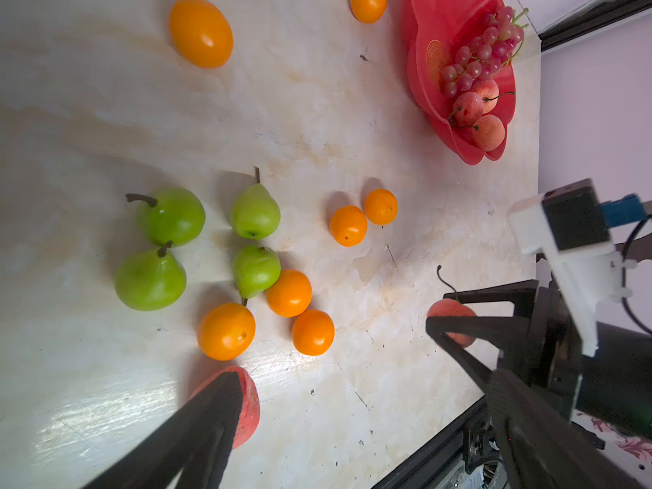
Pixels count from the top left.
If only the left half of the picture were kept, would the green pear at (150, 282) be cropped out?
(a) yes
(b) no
b

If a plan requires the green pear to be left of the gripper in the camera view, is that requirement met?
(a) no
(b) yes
b

